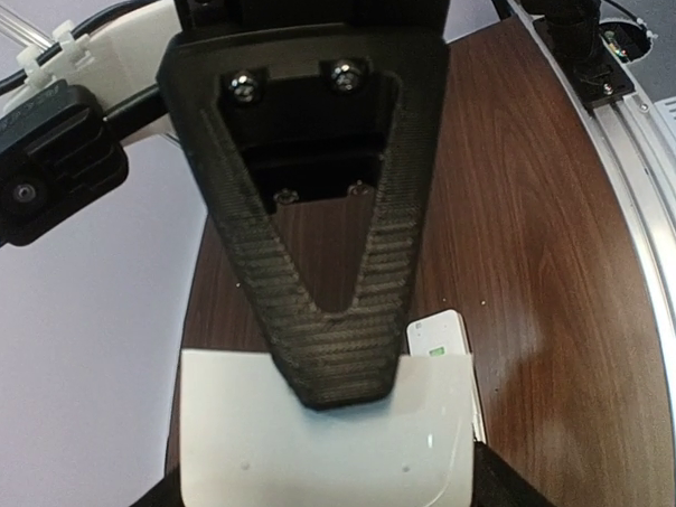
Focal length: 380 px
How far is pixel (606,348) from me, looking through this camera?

Maybe 252 mm.

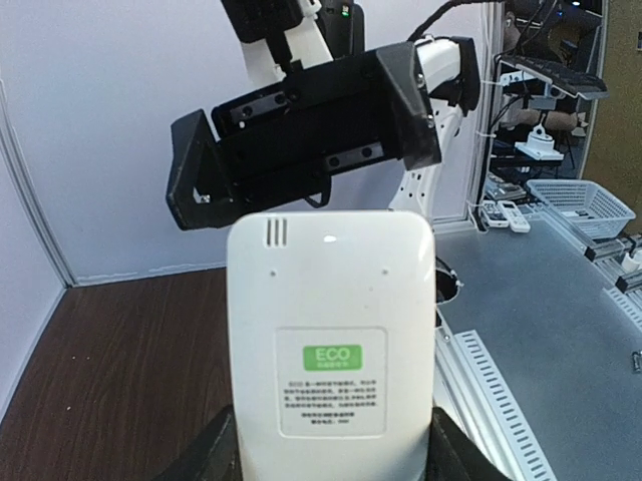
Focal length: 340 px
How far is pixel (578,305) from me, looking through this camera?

Maybe 510 mm.

